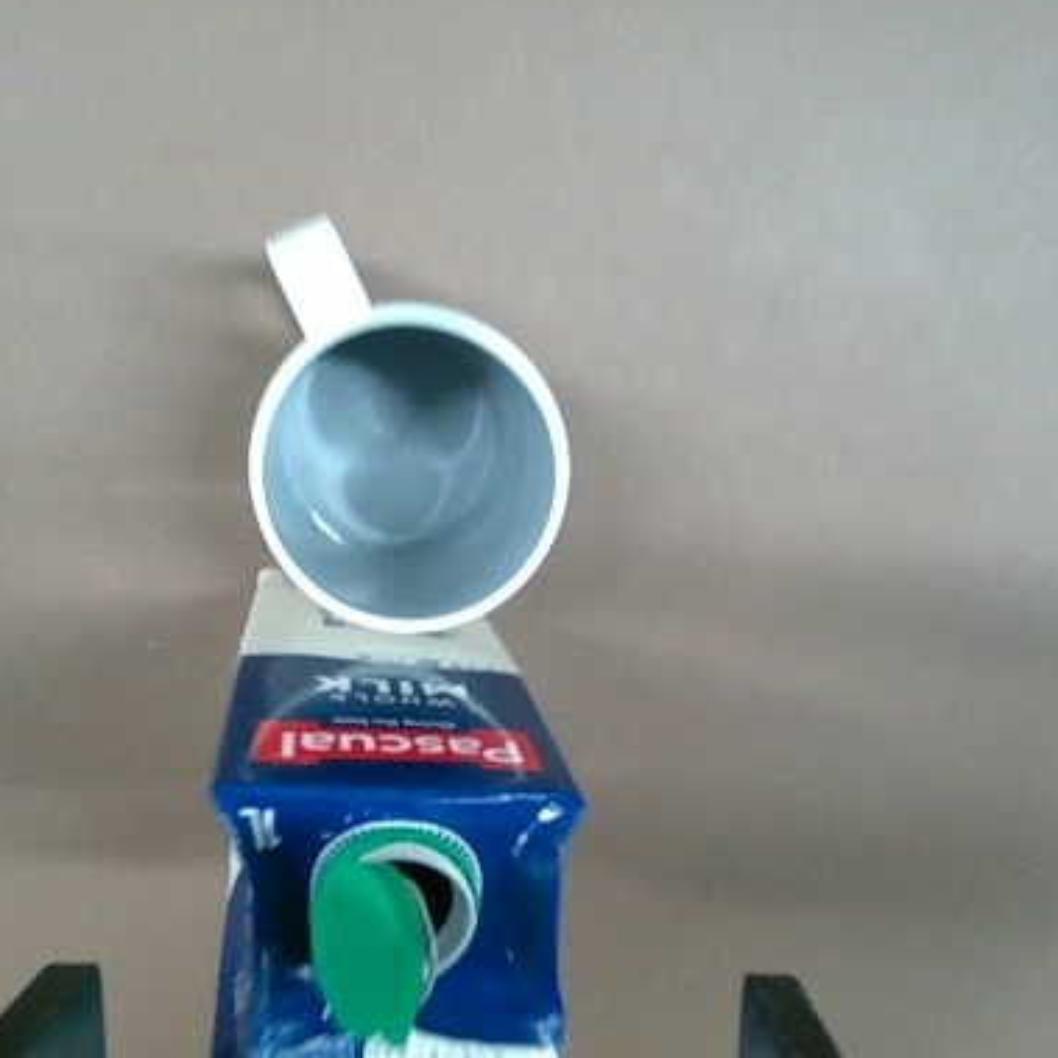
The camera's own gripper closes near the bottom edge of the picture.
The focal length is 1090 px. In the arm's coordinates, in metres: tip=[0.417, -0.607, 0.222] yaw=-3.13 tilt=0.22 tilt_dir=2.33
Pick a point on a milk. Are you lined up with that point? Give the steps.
Milk: pixel (397, 919)
Where the gripper would land: (415, 977)
Offset right in the picture ≈ -0.002 m
Offset up in the picture ≈ 0.008 m
Picture right, in the arm's axes = (cos(yaw), sin(yaw)) = (cos(-3.13), sin(-3.13)) = (-1.000, -0.012)
Picture up, in the arm's axes = (-sin(yaw), cos(yaw)) = (0.012, -1.000)
Move = offset right * picture right + offset up * picture up = -0.002 * (-1.000, -0.012) + 0.008 * (0.012, -1.000) = (0.002, -0.008) m
New position = tip + move = (0.417, -0.607) + (0.002, -0.008) = (0.419, -0.615) m
Length of the move = sqrt(0.002^2 + (-0.008)^2) = 0.008 m
Lined up (within 0.02 m)? 0.008 < 0.02, so yes
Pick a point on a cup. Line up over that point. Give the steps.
Cup: pixel (408, 467)
Where the gripper would land: (415, 977)
Offset right in the picture ≈ 0.018 m
Offset up in the picture ≈ 0.062 m
Picture right, in the arm's axes = (cos(yaw), sin(yaw)) = (cos(-3.13), sin(-3.13)) = (-1.000, -0.012)
Picture up, in the arm's axes = (-sin(yaw), cos(yaw)) = (0.012, -1.000)
Move = offset right * picture right + offset up * picture up = 0.018 * (-1.000, -0.012) + 0.062 * (0.012, -1.000) = (-0.017, -0.062) m
New position = tip + move = (0.417, -0.607) + (-0.017, -0.062) = (0.400, -0.669) m
Length of the move = sqrt((-0.017)^2 + (-0.062)^2) = 0.064 m
Lined up to begin with (within 0.02 m)? 0.064 >= 0.02, so no
